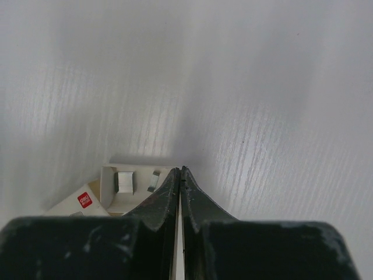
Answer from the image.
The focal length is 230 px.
### Give the depth of the open cardboard tray at (131,186) relative to the camera. Answer in a sentence.
The open cardboard tray at (131,186) sits 153 millimeters from the camera.

### For this image, determine the depth of the point at (332,137). Answer in a sentence.
The distance between the camera and the point at (332,137) comes out to 148 millimeters.

### Distance from the point at (140,144) to the open cardboard tray at (131,186)? Answer in a sentence.
A string stretched from the open cardboard tray at (131,186) to the point at (140,144) would measure 29 millimeters.

### Can you tell if the point at (320,154) is more than 64 millimeters away from the camera?
yes

